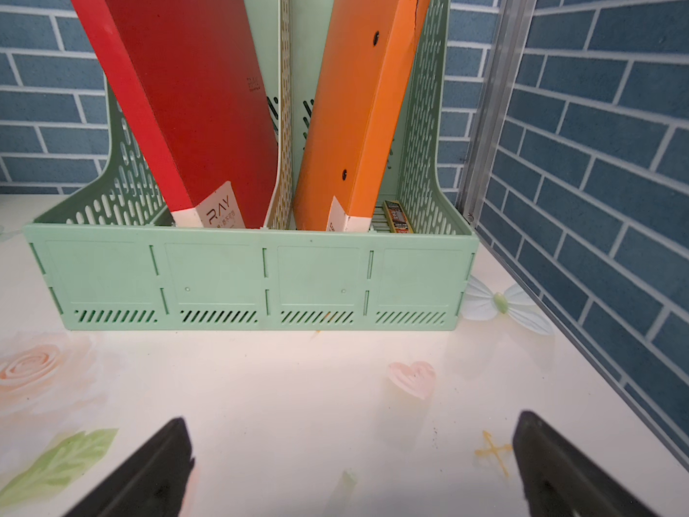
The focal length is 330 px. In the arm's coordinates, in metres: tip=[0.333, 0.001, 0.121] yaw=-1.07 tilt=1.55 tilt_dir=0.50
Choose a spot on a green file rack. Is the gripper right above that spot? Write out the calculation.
Green file rack: pixel (255, 281)
Where the gripper would land: below the image
Offset right in the image ≈ -0.065 m
Offset up in the image ≈ 0.152 m
Image right, in the arm's axes = (cos(yaw), sin(yaw)) = (cos(-1.07), sin(-1.07)) = (0.480, -0.877)
Image up, in the arm's axes = (-sin(yaw), cos(yaw)) = (0.877, 0.480)
Move = offset right * image right + offset up * image up = -0.065 * (0.480, -0.877) + 0.152 * (0.877, 0.480) = (0.102, 0.130) m
Goal = tip + move = (0.333, 0.001) + (0.102, 0.130) = (0.435, 0.131) m
Distance to move = sqrt(0.102^2 + 0.130^2) = 0.165 m
Lined up (within 0.02 m)? 0.165 >= 0.02, so no
